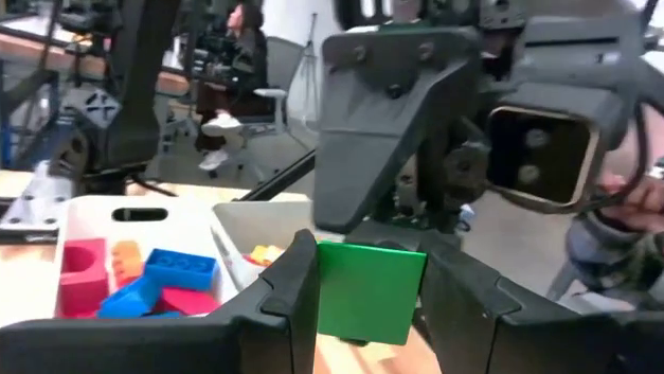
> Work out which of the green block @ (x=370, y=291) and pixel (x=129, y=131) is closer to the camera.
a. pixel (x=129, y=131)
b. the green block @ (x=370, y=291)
b. the green block @ (x=370, y=291)
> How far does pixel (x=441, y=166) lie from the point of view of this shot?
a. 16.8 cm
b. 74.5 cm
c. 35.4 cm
a. 16.8 cm
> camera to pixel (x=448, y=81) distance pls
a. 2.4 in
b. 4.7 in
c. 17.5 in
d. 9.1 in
b. 4.7 in
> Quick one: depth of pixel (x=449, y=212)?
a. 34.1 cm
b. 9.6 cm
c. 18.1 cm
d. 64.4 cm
c. 18.1 cm
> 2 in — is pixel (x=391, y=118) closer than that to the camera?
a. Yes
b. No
b. No
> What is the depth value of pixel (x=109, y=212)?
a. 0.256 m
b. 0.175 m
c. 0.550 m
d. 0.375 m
d. 0.375 m
